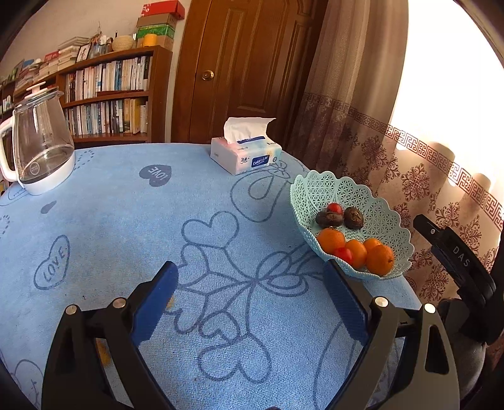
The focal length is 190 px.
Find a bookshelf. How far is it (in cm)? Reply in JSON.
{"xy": [161, 57], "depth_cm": 72.6}
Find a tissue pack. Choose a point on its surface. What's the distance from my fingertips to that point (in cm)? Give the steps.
Where the fingertips would meet: at (249, 258), depth: about 13.1 cm
Tissue pack: at (245, 148), depth: about 35.3 cm
Forward = object depth - fingertip depth = 35.3 - 13.1 = 22.2 cm
Right of the fingertips: about -0.8 cm
Down from the fingertips: about -14.6 cm
Straight-line distance = sqrt(forward^2 + right^2 + down^2) = sqrt(22.2^2 + (-0.8)^2 + (-14.6)^2) = 26.6 cm
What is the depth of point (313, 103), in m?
0.834
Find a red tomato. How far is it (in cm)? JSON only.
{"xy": [343, 254], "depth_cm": 20.3}
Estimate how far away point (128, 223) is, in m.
0.215
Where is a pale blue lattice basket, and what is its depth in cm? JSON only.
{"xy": [314, 191], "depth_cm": 31.3}
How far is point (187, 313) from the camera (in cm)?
15.3
